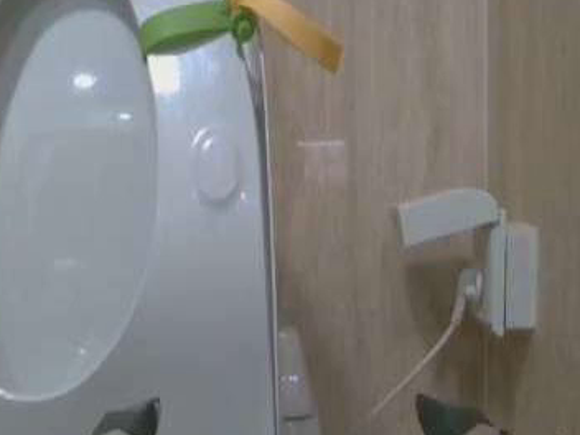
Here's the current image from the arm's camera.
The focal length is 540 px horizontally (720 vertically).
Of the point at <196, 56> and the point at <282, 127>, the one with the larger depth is the point at <282, 127>.
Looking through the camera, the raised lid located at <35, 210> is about 49 centimetres away.
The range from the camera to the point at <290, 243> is 78 centimetres.
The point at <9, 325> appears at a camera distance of 48 centimetres.
